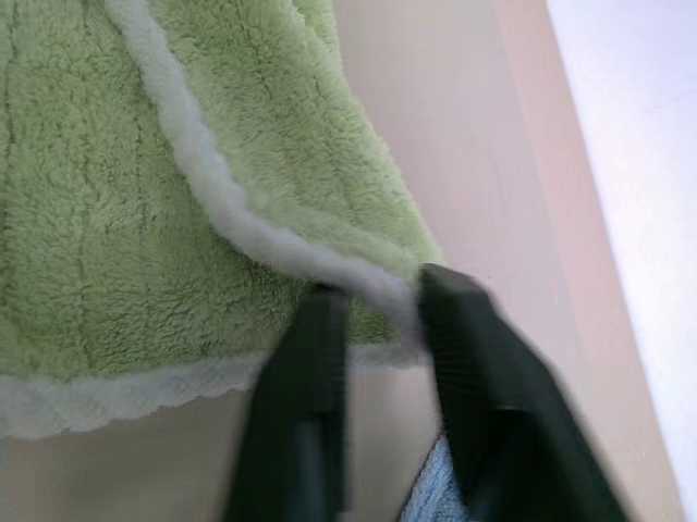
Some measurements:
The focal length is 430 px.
(1) How far away does the spot at (x=174, y=131) sit from the point where this was shot?
Solution: 9.2cm.
(2) Depth check: which is nearer the camera, the spot at (x=320, y=335) or the spot at (x=231, y=165)?
Solution: The spot at (x=320, y=335).
(3) Does the spot at (x=459, y=472) sit beyond the 9cm mark from the camera? Write 1 for yes and 0 for no.
Solution: 0
